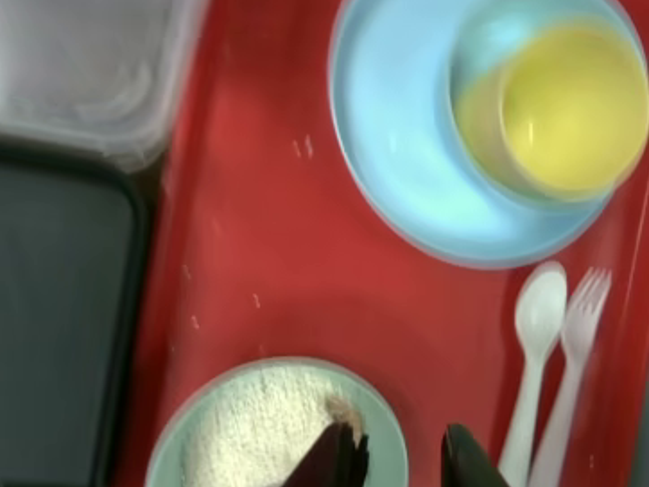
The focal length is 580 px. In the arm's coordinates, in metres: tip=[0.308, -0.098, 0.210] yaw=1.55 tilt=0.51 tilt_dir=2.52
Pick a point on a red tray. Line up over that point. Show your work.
Red tray: at (287, 278)
Where the gripper would land: (272, 291)
Error right in the image ≈ 0.008 m
Error up in the image ≈ 0.007 m
Image right, in the arm's axes = (cos(yaw), sin(yaw)) = (cos(1.55), sin(1.55)) = (0.021, 1.000)
Image up, in the arm's axes = (-sin(yaw), cos(yaw)) = (-1.000, 0.021)
Move = error right * image right + error up * image up = 0.008 * (0.021, 1.000) + 0.007 * (-1.000, 0.021) = (-0.007, 0.008) m
Goal = tip + move = (0.308, -0.098) + (-0.007, 0.008) = (0.301, -0.090) m
Length of the move = sqrt((-0.007)^2 + 0.008^2) = 0.011 m
Already lined up (within 0.02 m)? 0.011 < 0.02, so yes
